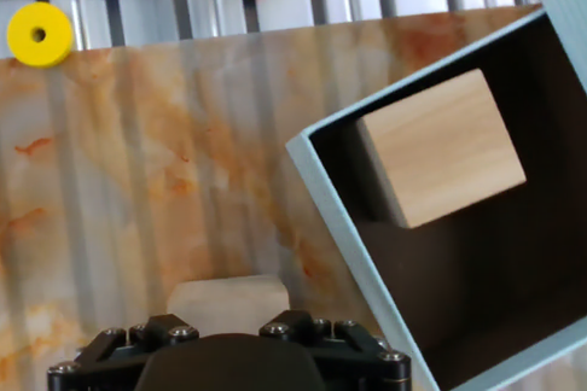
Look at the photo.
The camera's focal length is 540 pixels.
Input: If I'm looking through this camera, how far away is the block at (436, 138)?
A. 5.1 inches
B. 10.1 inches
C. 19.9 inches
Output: B
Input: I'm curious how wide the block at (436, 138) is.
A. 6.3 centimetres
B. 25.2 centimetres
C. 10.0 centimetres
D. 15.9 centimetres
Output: A
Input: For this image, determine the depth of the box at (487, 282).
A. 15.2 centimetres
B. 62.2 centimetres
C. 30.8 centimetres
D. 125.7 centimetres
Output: C
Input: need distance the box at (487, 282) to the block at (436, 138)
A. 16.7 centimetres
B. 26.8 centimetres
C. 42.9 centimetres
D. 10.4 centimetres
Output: D
